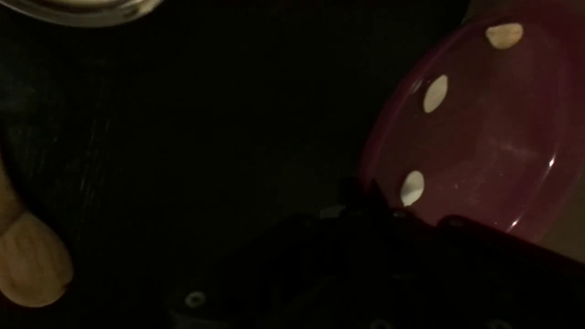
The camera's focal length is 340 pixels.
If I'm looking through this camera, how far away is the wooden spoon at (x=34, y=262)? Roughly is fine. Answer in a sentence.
The camera is 25 cm from the wooden spoon at (x=34, y=262).
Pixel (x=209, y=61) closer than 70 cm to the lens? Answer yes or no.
Yes.
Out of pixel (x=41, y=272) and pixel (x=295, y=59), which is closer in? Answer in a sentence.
Pretty sure it's pixel (x=41, y=272).
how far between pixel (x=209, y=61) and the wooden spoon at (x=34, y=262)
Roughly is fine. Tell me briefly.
About 20 cm apart.
